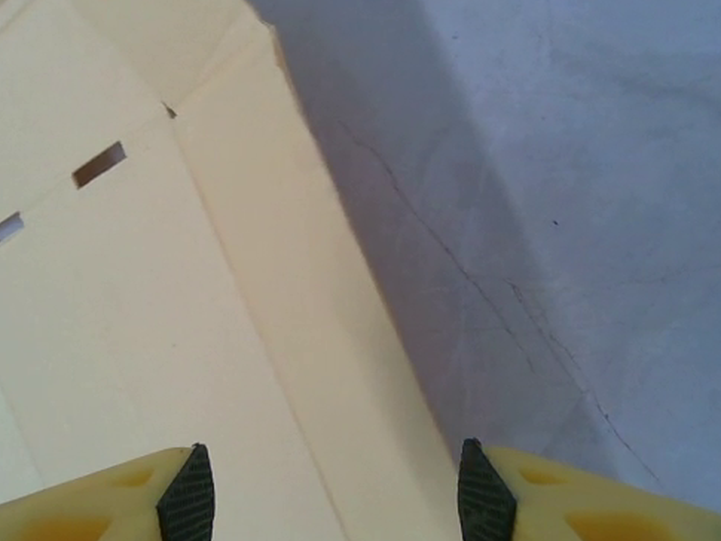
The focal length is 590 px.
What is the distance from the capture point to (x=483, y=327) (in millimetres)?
141

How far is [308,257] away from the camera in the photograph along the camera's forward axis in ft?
0.42

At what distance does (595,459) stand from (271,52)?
4.53 inches

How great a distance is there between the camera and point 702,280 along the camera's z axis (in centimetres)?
12.8

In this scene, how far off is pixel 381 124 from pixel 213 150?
4.0 cm

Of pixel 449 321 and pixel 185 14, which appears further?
pixel 449 321

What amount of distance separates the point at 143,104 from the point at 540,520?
12.3 cm

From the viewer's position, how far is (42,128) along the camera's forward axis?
153 millimetres

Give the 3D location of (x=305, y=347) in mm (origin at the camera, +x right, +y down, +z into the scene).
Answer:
(-13, 18, 135)

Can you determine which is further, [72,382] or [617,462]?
[72,382]

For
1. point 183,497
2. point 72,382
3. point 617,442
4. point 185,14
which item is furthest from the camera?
point 72,382

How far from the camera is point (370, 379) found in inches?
5.15

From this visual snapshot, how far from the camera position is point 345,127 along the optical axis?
0.14 m

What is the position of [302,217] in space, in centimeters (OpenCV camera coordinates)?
(-1.3, -1.1, 12.6)

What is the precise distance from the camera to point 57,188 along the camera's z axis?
15.4cm

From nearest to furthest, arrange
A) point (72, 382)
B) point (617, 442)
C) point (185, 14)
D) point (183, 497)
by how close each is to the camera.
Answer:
point (183, 497) < point (185, 14) < point (617, 442) < point (72, 382)

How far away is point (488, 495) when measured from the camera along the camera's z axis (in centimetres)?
7.9

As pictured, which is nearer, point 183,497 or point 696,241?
point 183,497

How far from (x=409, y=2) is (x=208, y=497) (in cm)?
11.2

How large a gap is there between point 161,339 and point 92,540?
0.08 meters

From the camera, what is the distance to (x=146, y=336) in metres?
0.15

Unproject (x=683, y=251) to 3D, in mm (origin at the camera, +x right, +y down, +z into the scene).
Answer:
(69, -4, 128)
